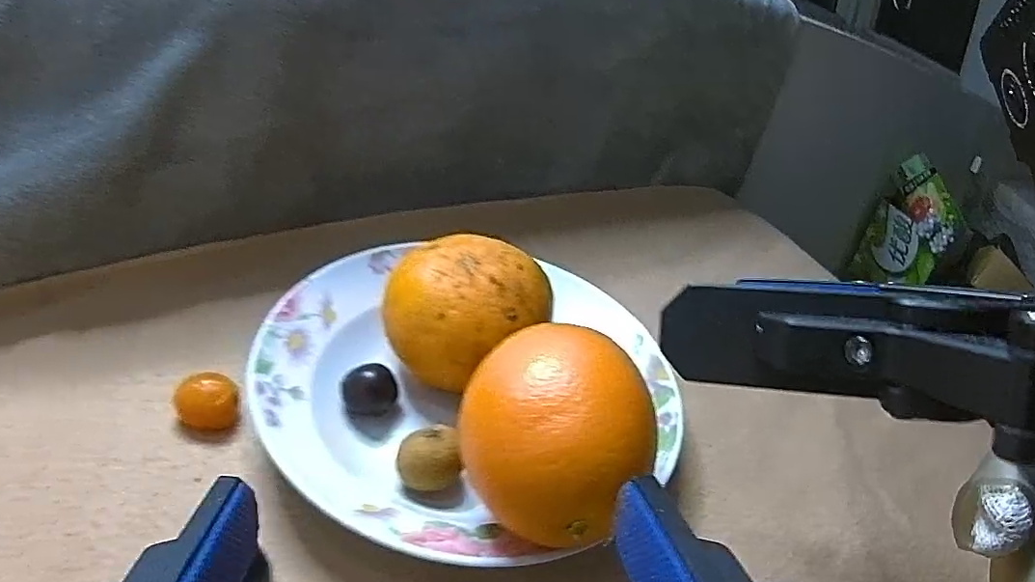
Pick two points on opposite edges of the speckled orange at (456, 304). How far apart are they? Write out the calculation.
True span ~ 6.8 cm
Edge pixels: (396, 355), (521, 250)
Apparent span = sqrt((521 - 396)**2 + (355 - 250)**2) = 163 px
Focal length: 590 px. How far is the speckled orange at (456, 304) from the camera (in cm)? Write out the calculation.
Distance from the camera = focal length * true span / apparent span = 590 * 6.8 / 163 = 24.6 cm
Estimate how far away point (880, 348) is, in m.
0.082
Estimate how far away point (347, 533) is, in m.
0.205
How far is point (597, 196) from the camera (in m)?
0.403
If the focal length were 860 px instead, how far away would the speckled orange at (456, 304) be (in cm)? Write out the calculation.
Distance from the camera = focal length * true span / apparent span = 860 * 6.8 / 163 = 35.9 cm
